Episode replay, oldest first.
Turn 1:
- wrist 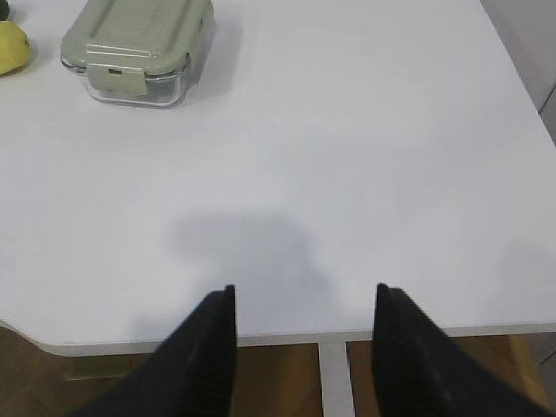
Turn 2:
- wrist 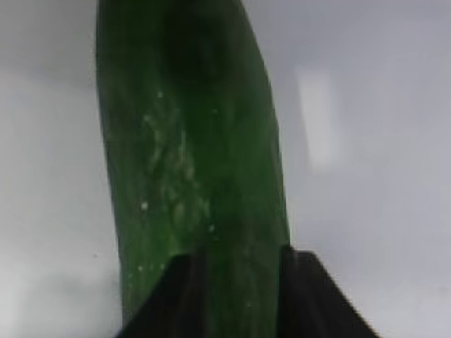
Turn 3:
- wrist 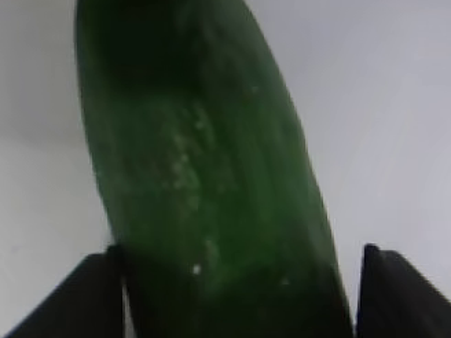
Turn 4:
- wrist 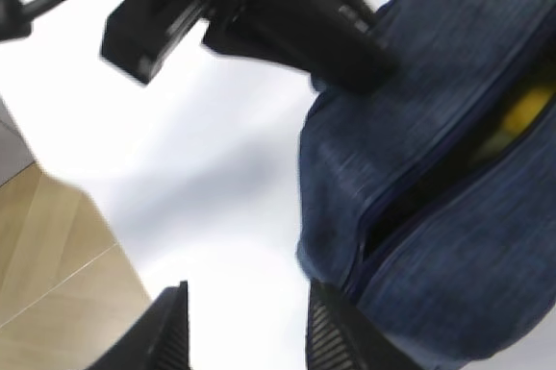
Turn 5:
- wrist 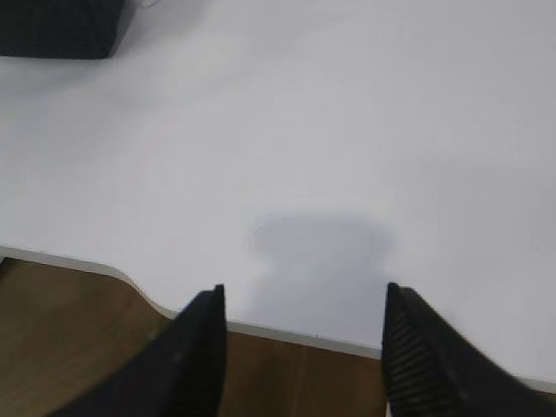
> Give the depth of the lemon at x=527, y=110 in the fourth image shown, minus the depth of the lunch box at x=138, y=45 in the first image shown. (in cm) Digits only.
-23.2
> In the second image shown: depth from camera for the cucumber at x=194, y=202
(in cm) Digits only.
11.8
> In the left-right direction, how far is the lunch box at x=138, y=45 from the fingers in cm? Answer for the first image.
left: 12.4
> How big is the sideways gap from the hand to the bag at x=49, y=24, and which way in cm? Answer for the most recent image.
left: 22.1
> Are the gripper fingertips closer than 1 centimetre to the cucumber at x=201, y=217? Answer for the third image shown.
No
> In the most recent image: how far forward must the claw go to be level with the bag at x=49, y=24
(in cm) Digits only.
38.7
